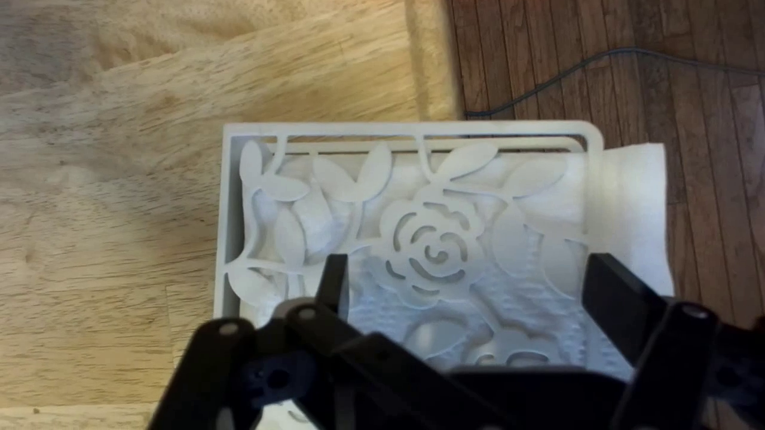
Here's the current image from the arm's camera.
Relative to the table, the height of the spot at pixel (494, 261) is 0.03 meters.
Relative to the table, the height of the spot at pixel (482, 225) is 0.03 meters.
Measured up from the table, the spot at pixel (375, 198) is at 0.04 meters.
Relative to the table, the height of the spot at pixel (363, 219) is 0.04 meters.
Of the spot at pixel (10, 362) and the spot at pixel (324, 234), the spot at pixel (10, 362) is lower.
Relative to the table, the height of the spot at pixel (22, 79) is 0.00 meters.
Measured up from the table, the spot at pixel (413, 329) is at 0.04 meters.
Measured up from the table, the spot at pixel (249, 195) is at 0.04 meters.
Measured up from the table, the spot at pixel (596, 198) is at 0.03 meters.
